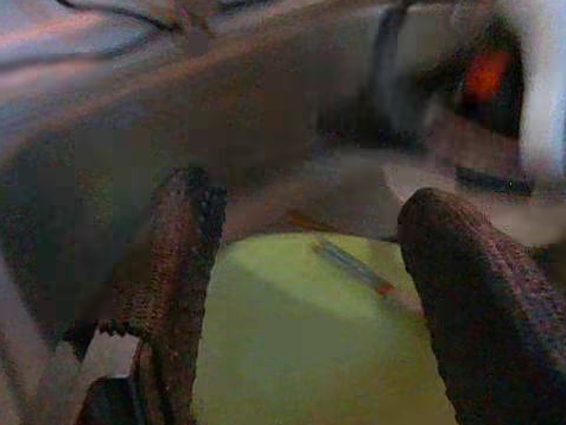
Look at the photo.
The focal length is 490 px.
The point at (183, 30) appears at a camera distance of 42.5 centimeters.
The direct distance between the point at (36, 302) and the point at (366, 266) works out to 23.7 centimeters.
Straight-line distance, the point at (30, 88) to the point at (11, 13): 6.1 centimeters.
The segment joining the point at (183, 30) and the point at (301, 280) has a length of 24.7 centimeters.
